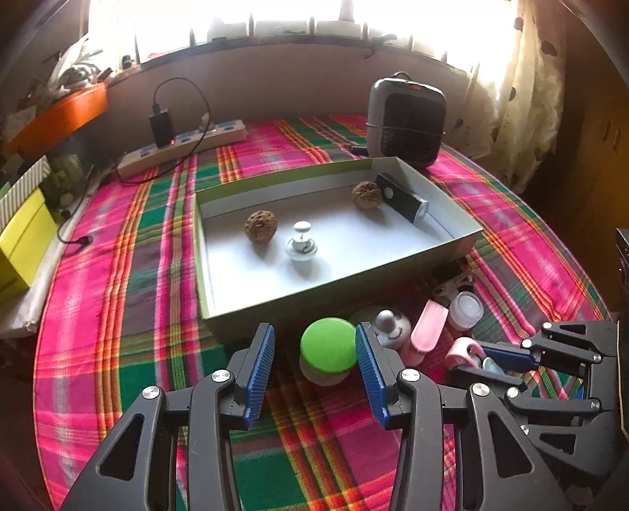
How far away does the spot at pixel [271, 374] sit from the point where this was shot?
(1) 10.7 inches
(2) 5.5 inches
(2)
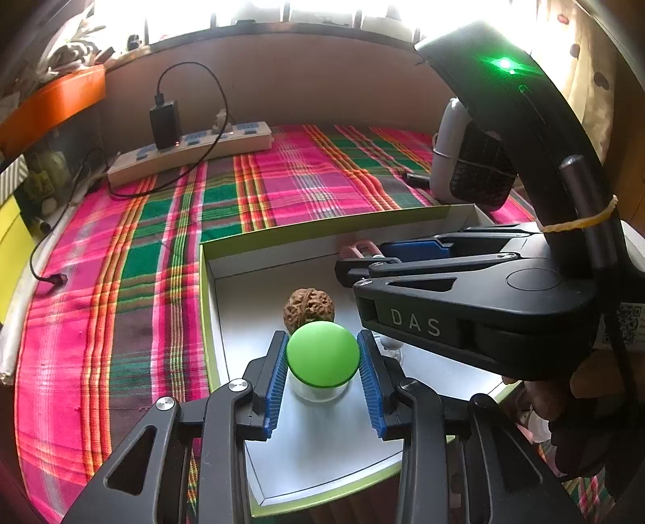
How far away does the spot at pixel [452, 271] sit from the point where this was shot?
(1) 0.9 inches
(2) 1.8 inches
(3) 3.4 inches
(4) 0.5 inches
(3)
